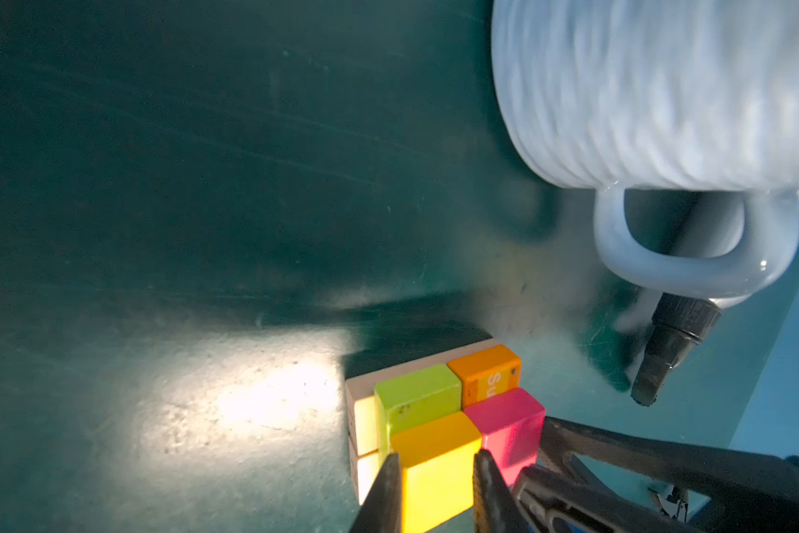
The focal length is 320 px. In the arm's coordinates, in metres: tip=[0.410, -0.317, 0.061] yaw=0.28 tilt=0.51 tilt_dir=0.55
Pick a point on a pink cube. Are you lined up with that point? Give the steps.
Pink cube: pixel (507, 416)
Spot straight below the gripper: (402, 418)
Offset right in the picture ~ 0.040 m
Offset up in the picture ~ -0.007 m
Picture right, in the arm's axes = (cos(yaw), sin(yaw)) = (cos(0.28), sin(0.28)) = (0.961, 0.276)
Picture up, in the arm's axes = (-sin(yaw), cos(yaw)) = (-0.276, 0.961)
Move = offset right * picture right + offset up * picture up = 0.040 * (0.961, 0.276) + (-0.007) * (-0.276, 0.961) = (0.040, 0.004) m
Goal = tip + move = (0.410, -0.317) + (0.040, 0.004) = (0.450, -0.313) m
Length of the move = sqrt(0.040**2 + 0.004**2) = 0.040 m
Lined up (within 0.02 m)? 0.040 >= 0.02, so no
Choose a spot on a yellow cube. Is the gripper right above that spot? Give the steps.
Yellow cube: pixel (438, 448)
Spot straight below the gripper: (402, 418)
Offset right in the picture ~ 0.009 m
Offset up in the picture ~ -0.007 m
Picture right, in the arm's axes = (cos(yaw), sin(yaw)) = (cos(0.28), sin(0.28)) = (0.961, 0.276)
Picture up, in the arm's axes = (-sin(yaw), cos(yaw)) = (-0.276, 0.961)
Move = offset right * picture right + offset up * picture up = 0.009 * (0.961, 0.276) + (-0.007) * (-0.276, 0.961) = (0.011, -0.004) m
Goal = tip + move = (0.410, -0.317) + (0.011, -0.004) = (0.421, -0.321) m
Length of the move = sqrt(0.011**2 + (-0.004)**2) = 0.012 m
Lined up (within 0.02 m)? 0.012 < 0.02, so yes
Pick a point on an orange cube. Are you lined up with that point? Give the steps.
Orange cube: pixel (488, 371)
Spot straight below the gripper: (402, 418)
Offset right in the picture ~ 0.038 m
Offset up in the picture ~ 0.006 m
Picture right, in the arm's axes = (cos(yaw), sin(yaw)) = (cos(0.28), sin(0.28)) = (0.961, 0.276)
Picture up, in the arm's axes = (-sin(yaw), cos(yaw)) = (-0.276, 0.961)
Move = offset right * picture right + offset up * picture up = 0.038 * (0.961, 0.276) + 0.006 * (-0.276, 0.961) = (0.035, 0.016) m
Goal = tip + move = (0.410, -0.317) + (0.035, 0.016) = (0.445, -0.301) m
Length of the move = sqrt(0.035**2 + 0.016**2) = 0.038 m
Lined up (within 0.02 m)? 0.038 >= 0.02, so no
